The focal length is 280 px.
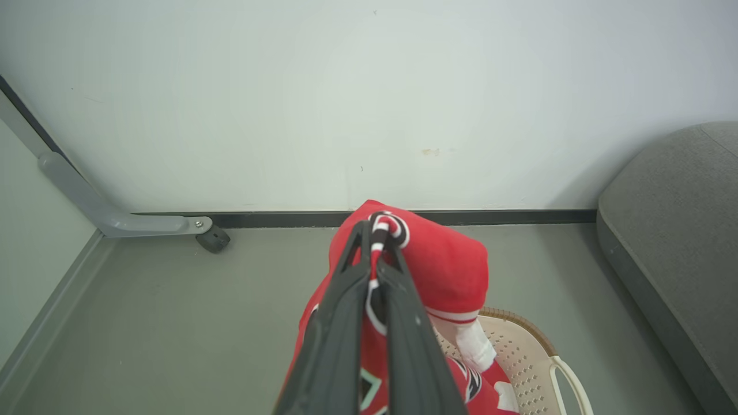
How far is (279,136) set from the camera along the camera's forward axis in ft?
1.531

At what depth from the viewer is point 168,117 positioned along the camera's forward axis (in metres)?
0.429

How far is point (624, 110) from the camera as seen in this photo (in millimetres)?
463

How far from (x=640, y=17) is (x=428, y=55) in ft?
0.983

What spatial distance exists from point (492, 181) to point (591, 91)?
216mm

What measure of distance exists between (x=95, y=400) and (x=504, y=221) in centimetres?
83.5

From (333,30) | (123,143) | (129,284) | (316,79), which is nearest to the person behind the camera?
(333,30)

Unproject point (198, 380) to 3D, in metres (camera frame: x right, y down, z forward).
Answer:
(-0.273, 0.255, 0.427)

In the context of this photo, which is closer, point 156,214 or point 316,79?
point 316,79

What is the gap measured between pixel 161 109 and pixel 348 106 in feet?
0.957

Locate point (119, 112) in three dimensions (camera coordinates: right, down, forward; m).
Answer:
(-0.392, -0.170, 0.415)

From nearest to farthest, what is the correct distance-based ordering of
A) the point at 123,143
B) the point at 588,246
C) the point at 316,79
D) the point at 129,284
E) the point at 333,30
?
the point at 333,30 → the point at 316,79 → the point at 123,143 → the point at 129,284 → the point at 588,246

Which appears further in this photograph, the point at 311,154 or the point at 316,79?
the point at 311,154

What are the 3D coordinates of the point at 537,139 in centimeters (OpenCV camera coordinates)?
(30.5, -14.9, 50.1)

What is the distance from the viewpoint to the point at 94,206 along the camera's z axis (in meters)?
0.478

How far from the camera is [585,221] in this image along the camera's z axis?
0.681 metres

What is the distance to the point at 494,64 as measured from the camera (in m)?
0.402

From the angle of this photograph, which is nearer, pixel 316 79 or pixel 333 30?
pixel 333 30

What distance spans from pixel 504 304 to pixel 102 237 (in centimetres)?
79.7

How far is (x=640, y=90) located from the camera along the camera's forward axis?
0.438 m

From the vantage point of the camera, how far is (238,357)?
17.87 inches

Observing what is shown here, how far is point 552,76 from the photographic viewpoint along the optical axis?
0.416 m

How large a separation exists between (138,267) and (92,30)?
0.418 meters
